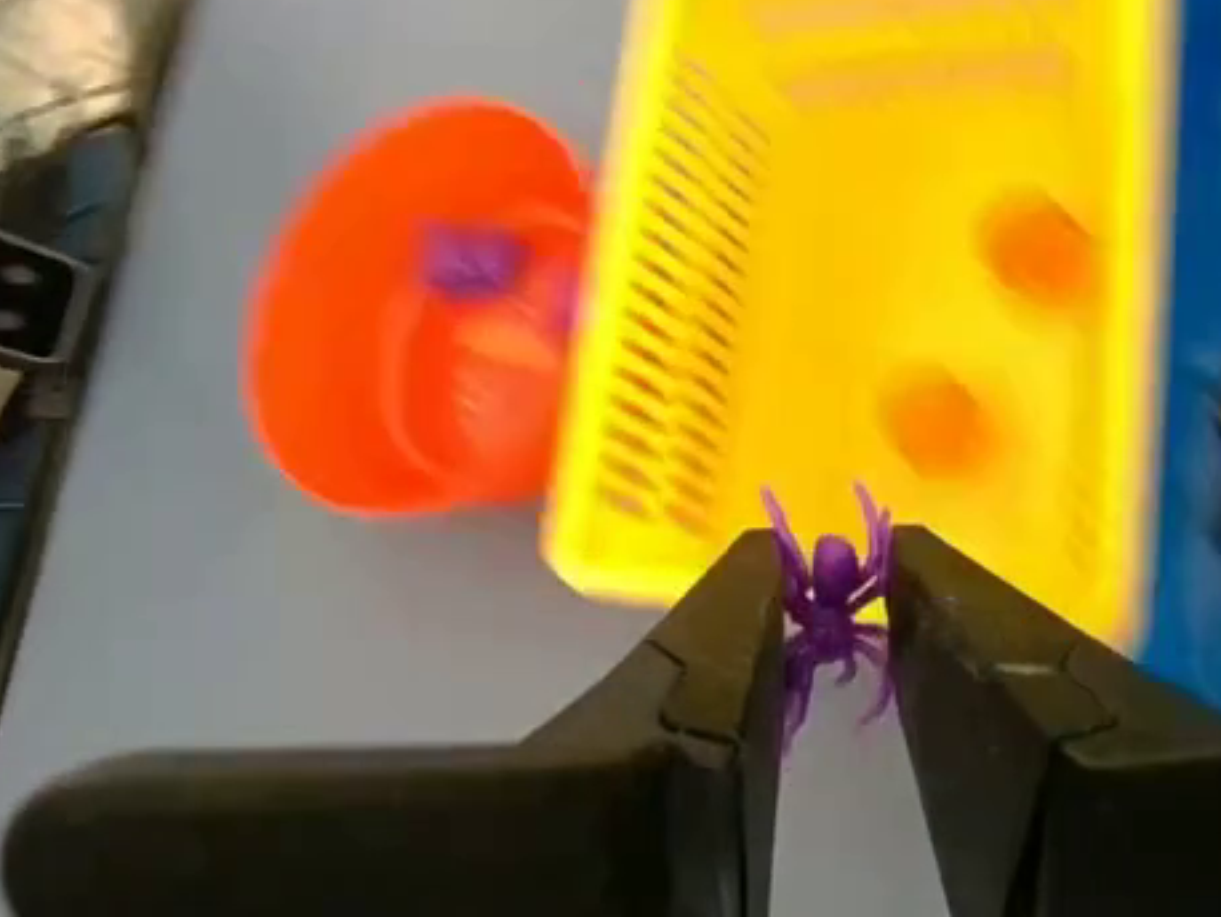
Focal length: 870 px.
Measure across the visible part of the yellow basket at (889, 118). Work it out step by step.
Physical span: about 11.7 cm
Edges: (592, 263), (1156, 302)
Apparent span = sqrt((1156 - 592)^2 + (302 - 263)^2) = 565 px
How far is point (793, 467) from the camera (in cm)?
22.3
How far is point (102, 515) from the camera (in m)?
0.325
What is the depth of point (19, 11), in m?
0.356
